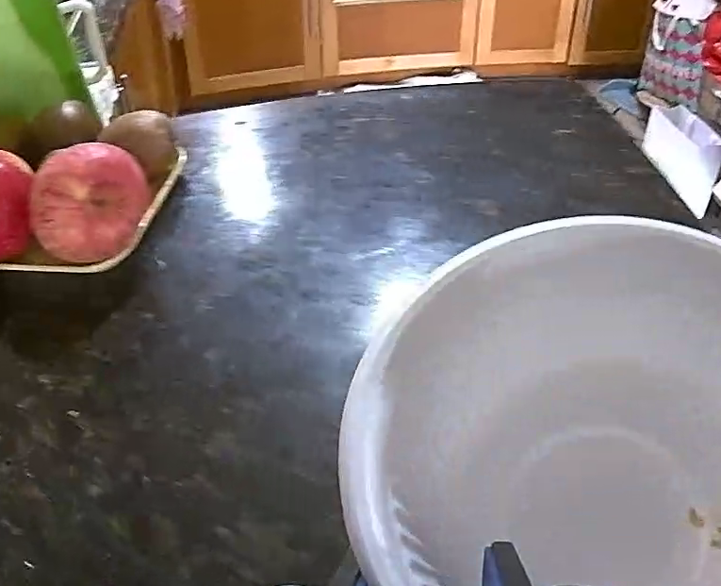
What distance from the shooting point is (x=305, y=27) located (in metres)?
2.47

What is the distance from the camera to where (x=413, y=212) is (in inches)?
19.26

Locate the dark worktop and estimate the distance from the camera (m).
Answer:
(205, 348), 0.403 m

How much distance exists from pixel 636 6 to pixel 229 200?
264.8 centimetres

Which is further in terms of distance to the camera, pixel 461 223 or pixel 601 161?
pixel 601 161

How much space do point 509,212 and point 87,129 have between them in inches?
12.94

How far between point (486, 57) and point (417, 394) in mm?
2758

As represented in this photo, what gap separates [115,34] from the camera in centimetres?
118.2

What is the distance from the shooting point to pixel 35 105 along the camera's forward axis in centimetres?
57.0

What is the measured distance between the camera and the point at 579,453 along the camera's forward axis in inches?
6.86

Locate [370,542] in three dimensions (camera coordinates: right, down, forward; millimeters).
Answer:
(1, 46, 126)

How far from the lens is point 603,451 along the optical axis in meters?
0.17

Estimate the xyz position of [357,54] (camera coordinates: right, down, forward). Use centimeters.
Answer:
(-2.6, -91.5, 259.4)

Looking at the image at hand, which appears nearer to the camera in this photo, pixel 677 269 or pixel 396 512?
pixel 396 512

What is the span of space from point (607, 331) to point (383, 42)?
2.60 metres

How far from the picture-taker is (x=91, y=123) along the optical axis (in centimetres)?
52.3

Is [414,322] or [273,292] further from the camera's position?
[273,292]

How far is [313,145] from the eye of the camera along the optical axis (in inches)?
21.93
